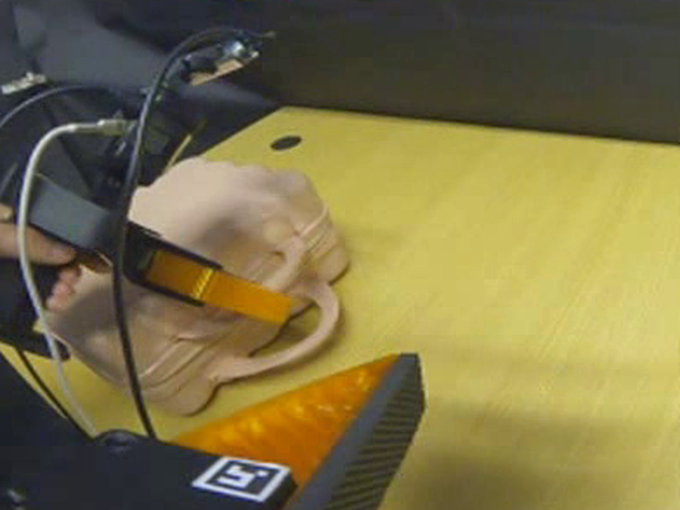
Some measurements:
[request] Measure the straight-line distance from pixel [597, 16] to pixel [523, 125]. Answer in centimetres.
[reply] about 22.6 centimetres
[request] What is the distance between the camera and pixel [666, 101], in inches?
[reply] about 20.8 inches
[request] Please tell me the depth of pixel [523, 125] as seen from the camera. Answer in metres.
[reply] about 0.687 metres
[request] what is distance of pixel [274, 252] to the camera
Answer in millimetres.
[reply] about 475 millimetres
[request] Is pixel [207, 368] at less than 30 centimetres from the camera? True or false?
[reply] false
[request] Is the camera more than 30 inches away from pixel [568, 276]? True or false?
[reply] false
